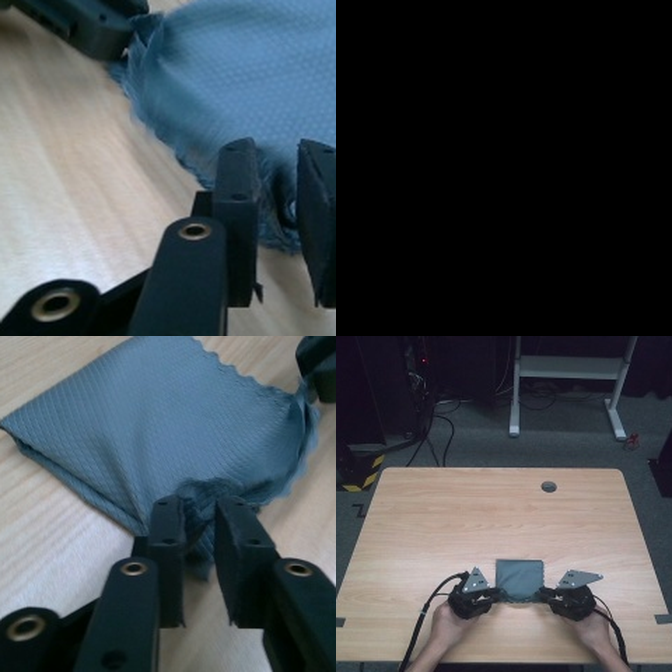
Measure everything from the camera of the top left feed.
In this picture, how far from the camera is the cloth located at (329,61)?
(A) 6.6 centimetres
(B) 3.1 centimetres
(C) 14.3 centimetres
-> (C) 14.3 centimetres
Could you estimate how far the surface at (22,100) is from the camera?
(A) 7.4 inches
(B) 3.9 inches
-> (A) 7.4 inches
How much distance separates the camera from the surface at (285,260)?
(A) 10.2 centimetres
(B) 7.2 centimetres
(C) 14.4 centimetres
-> (A) 10.2 centimetres
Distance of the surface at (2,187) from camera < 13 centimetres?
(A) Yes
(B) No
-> (B) No
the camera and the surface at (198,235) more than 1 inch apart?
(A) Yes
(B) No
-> (A) Yes
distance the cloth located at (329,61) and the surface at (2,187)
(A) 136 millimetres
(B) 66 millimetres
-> (A) 136 millimetres
